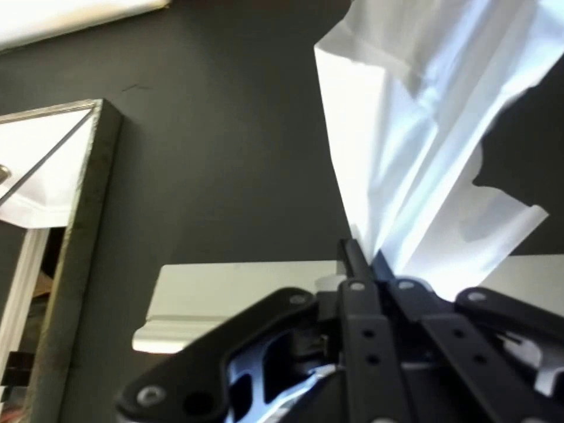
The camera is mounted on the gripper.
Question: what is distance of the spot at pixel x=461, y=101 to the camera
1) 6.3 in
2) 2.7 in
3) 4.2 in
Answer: 1

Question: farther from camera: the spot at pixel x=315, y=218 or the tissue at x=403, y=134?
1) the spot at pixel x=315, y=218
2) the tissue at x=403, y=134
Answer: 1

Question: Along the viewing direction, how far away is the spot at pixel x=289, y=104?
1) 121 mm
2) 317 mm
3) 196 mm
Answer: 2

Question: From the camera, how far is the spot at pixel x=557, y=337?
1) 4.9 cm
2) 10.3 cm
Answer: 2

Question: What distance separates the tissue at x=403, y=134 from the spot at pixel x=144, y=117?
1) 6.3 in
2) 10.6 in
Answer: 2

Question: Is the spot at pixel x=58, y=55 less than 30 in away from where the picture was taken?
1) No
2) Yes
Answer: 2

